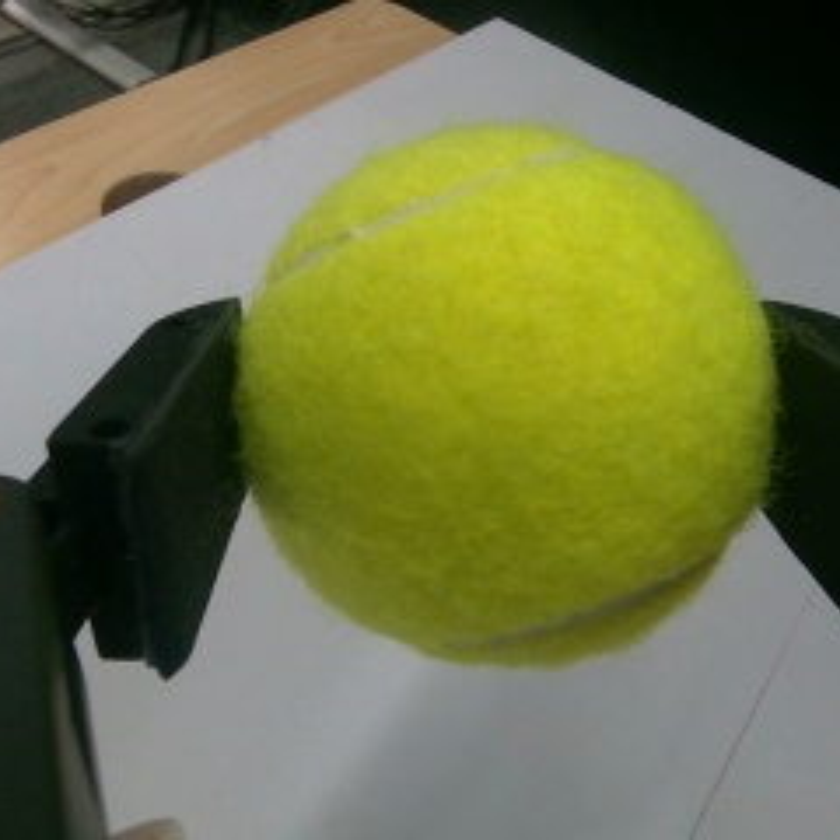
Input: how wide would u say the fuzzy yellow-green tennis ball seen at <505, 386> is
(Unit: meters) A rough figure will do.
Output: 0.07 m
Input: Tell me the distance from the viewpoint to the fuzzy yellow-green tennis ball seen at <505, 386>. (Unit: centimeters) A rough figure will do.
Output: 8 cm
